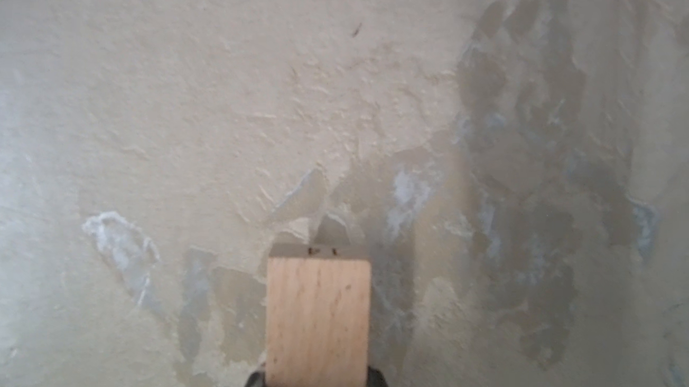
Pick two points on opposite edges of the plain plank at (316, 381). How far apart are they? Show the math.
Real span ~ 2.4 cm
Edges: (266, 380), (366, 382)
Span in the image = sqrt((366 - 266)**2 + (382 - 380)**2) = 100 px
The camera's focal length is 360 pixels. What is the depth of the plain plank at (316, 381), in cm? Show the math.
Depth = focal length * real span / span in the image = 360 * 2.4 / 100 = 8.6 cm
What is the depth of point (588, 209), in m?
0.135
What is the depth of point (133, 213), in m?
0.104
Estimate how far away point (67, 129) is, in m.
0.099
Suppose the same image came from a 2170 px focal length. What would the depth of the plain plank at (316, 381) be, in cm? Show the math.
Depth = focal length * real span / span in the image = 2170 * 2.4 / 100 = 52.1 cm
